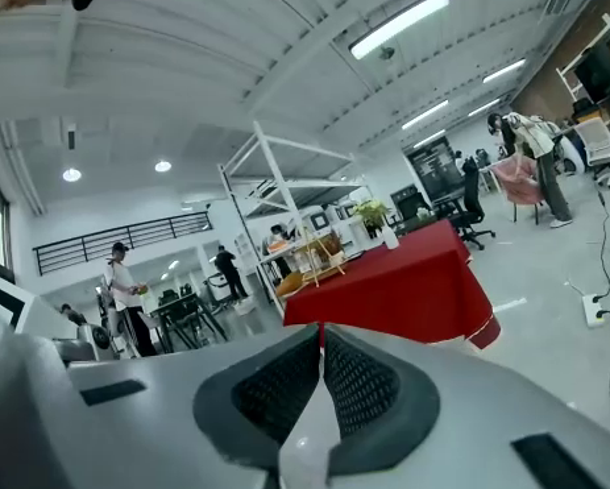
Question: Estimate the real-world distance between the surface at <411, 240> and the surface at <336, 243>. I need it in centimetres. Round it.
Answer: They're about 46 centimetres apart.

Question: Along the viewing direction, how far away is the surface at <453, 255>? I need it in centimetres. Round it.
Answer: Close to 52 centimetres.

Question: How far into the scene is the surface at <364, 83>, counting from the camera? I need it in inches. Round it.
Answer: It's about 100 inches away.

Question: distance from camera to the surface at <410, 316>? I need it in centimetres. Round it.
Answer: 67 centimetres, roughly.

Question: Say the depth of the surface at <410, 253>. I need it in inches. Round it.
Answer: Maybe 29 inches.

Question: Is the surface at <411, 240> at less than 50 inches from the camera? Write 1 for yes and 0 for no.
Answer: 1

